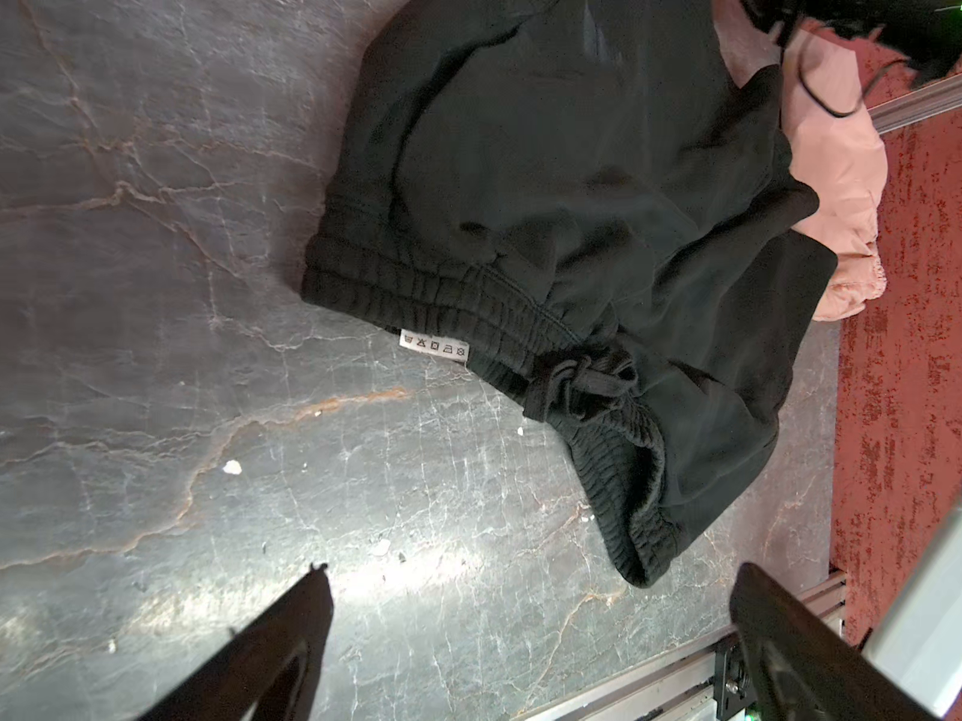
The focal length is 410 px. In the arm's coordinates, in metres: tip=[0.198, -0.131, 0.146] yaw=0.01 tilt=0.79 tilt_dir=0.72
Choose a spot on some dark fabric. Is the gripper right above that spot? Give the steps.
Dark fabric: pixel (566, 201)
Where the gripper would land: (356, 468)
Gap right in the image ≈ 0.128 m
Gap up in the image ≈ 0.152 m
Image right, in the arm's axes = (cos(yaw), sin(yaw)) = (cos(0.01), sin(0.01)) = (1.000, 0.010)
Image up, in the arm's axes = (-sin(yaw), cos(yaw)) = (-0.010, 1.000)
Move = gap right × image right + gap up × image up = 0.128 × (1.000, 0.010) + 0.152 × (-0.010, 1.000) = (0.126, 0.153) m
New position = tip + move = (0.198, -0.131) + (0.126, 0.153) = (0.324, 0.022) m
Length of the move = √(0.126² + 0.153²) = 0.198 m
Lined up (within 0.02 m)? 0.198 ≥ 0.02, so no
